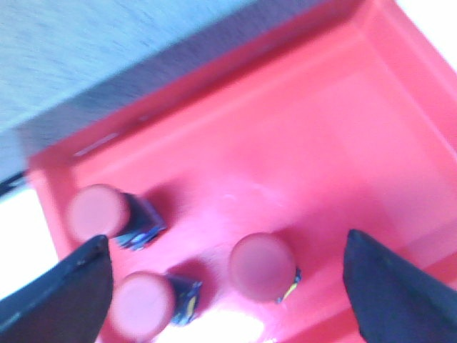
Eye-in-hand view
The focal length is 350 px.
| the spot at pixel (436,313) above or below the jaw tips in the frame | below |
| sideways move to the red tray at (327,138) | right: 7.9 centimetres |
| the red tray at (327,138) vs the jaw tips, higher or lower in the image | higher |
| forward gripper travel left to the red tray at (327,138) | 18.0 centimetres |
